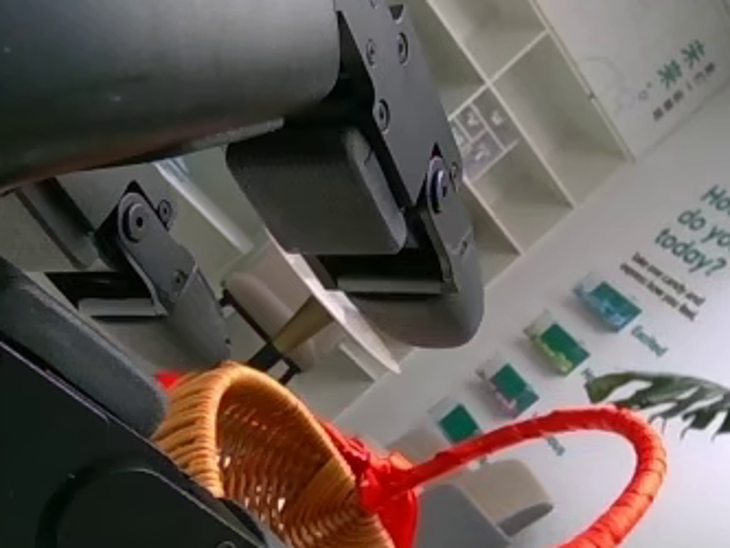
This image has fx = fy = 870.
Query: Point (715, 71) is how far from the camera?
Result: 4.105 metres
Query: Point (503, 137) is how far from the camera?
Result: 4.157 metres
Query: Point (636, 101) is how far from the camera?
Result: 4.059 metres
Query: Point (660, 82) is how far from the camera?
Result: 4.051 metres
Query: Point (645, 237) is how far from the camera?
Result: 3.786 metres
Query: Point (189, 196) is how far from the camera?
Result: 3.827 metres
